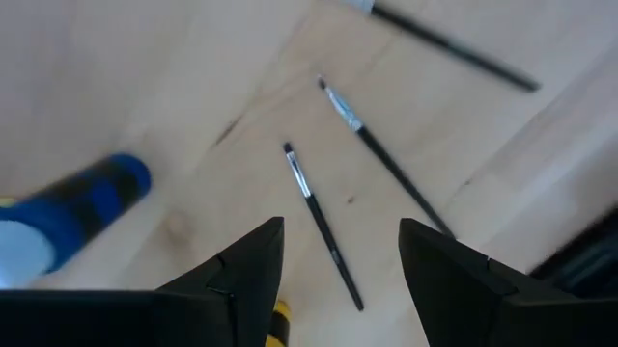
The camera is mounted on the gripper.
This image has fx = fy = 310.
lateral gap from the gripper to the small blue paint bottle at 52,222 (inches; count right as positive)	-4.7
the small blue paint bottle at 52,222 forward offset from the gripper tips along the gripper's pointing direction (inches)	0.7
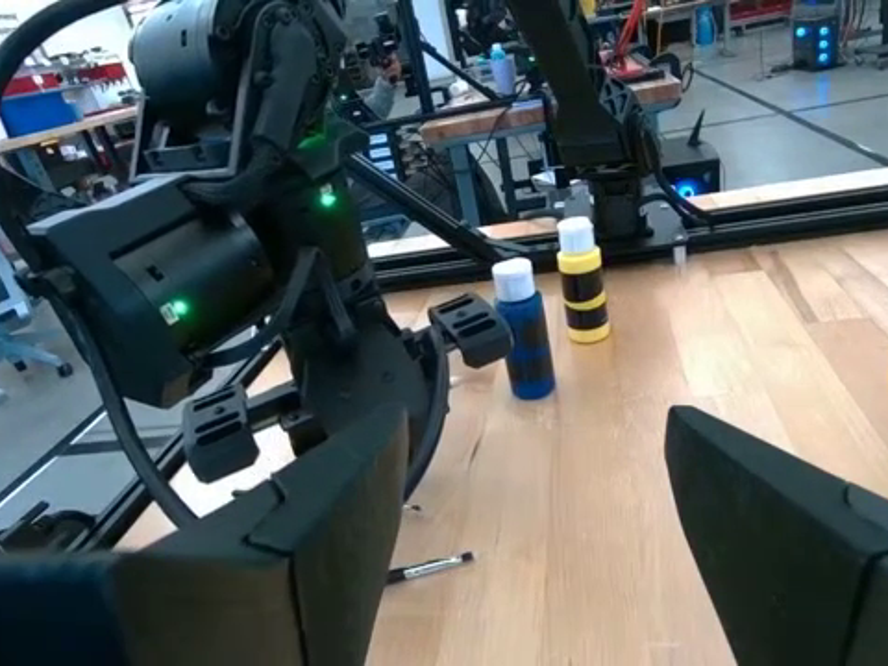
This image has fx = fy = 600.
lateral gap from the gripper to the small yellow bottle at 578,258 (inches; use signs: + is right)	2.3
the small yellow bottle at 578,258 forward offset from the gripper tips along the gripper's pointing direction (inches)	14.1
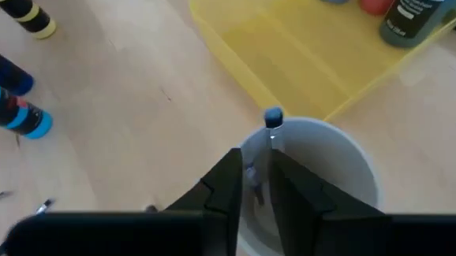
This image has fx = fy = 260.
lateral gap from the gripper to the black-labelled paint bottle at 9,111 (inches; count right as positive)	-8.8
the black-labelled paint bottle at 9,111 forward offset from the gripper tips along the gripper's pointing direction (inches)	5.2
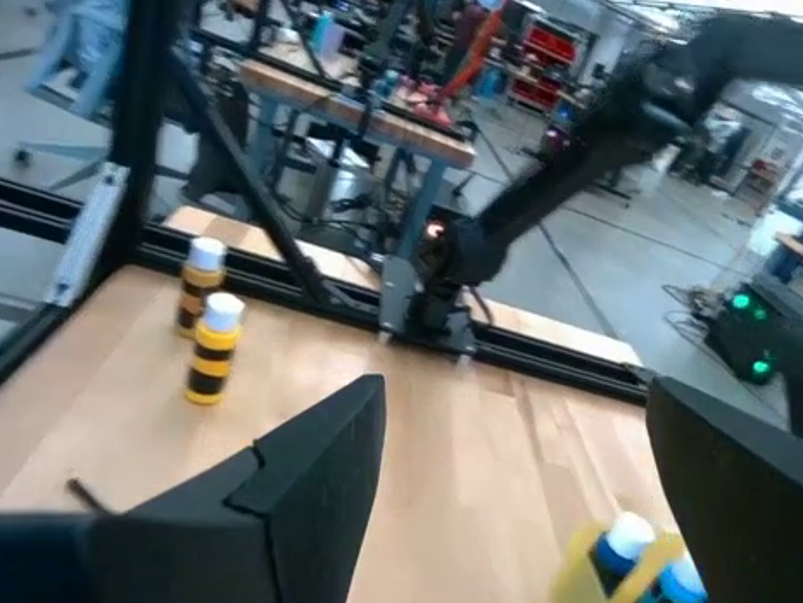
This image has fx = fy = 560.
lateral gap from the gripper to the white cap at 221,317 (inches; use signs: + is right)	-8.4
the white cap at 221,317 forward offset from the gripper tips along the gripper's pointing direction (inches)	12.8
